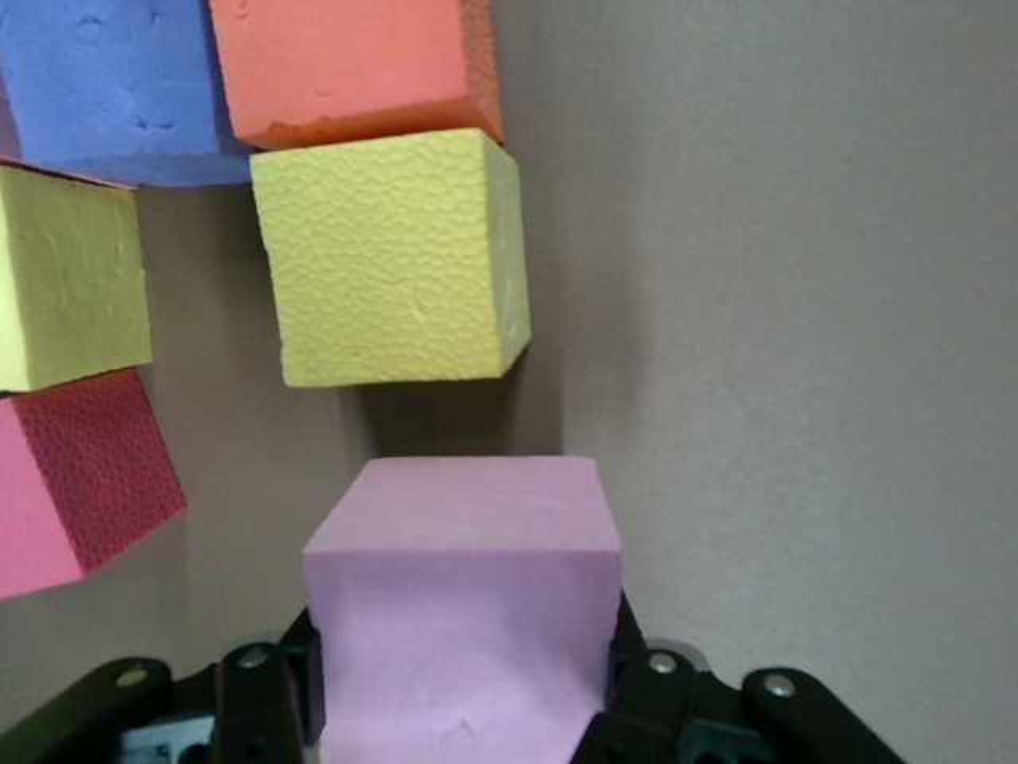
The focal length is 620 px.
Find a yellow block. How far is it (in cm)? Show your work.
Pixel: (393, 234)
Edge pixels: (381, 138), (409, 378)
Size in the image = √((409 − 381)² + (378 − 138)²) = 242 px
True size ≈ 5.8 cm
Distance from the camera = focal length × true size / size in the image = 620 × 5.8 / 242 = 14.9 cm
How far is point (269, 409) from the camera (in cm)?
23.3
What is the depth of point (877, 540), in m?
0.21
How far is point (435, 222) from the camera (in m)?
0.15
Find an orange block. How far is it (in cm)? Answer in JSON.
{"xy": [320, 72], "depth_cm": 14.8}
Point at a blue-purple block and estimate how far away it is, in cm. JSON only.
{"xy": [115, 80], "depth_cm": 15.7}
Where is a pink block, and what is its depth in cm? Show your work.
Pixel: (465, 576)
Edge pixels: (310, 610), (616, 610)
Size in the image = 616 − 310 = 306 px
True size ≈ 6.2 cm
Distance from the camera = focal length × true size / size in the image = 620 × 6.2 / 306 = 12.6 cm
